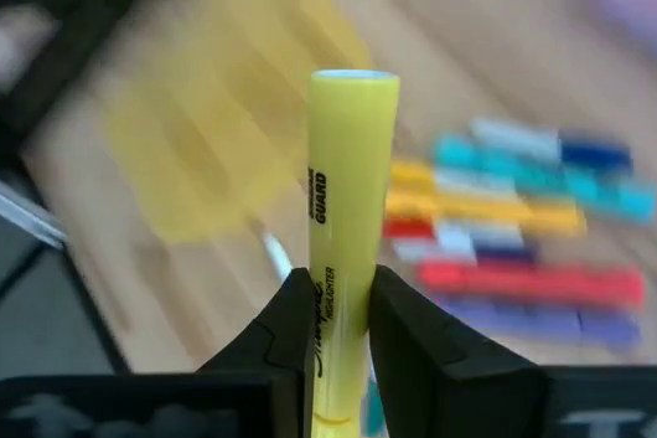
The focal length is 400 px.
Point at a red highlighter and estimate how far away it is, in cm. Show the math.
Position in the image: (565, 284)
Opposite edges: (530, 302), (531, 266)
Apparent size = sqrt((531 - 530)^2 + (302 - 266)^2) = 36 px
True size: about 2.1 cm
Distance from the camera = focal length * true size / apparent size = 400 * 2.1 / 36 = 23.3 cm
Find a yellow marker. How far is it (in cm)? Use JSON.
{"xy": [353, 97], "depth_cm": 7.4}
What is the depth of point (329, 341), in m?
0.10
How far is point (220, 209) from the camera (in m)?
0.34
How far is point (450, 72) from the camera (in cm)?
27.3
